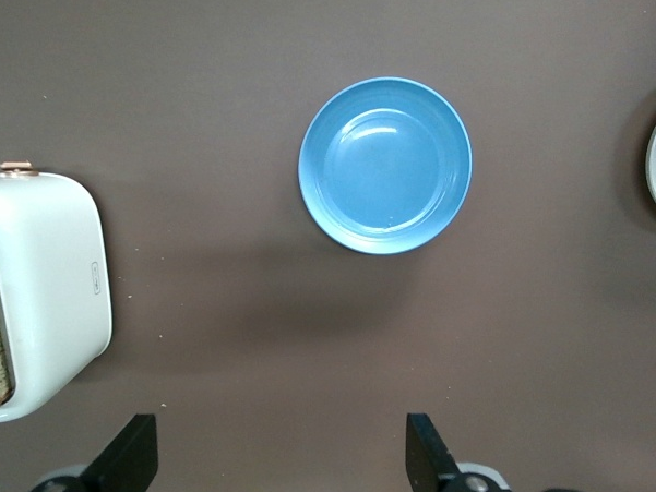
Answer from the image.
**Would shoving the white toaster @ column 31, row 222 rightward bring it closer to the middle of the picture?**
yes

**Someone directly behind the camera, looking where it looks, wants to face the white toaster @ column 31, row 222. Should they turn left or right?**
left

